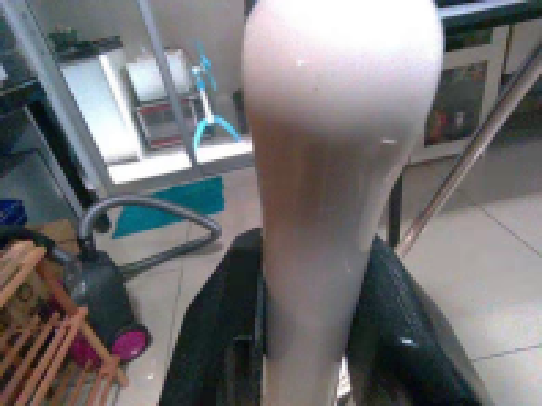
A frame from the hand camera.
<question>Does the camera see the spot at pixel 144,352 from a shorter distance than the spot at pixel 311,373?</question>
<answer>No.</answer>
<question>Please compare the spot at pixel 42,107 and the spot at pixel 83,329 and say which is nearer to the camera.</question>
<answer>The spot at pixel 83,329.</answer>
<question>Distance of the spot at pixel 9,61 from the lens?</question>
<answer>About 1098 mm.</answer>
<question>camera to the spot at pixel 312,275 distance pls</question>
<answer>About 61 mm.</answer>
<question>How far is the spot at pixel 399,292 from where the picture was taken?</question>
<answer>About 64 mm.</answer>
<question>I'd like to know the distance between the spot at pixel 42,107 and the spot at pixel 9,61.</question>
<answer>About 164 mm.</answer>
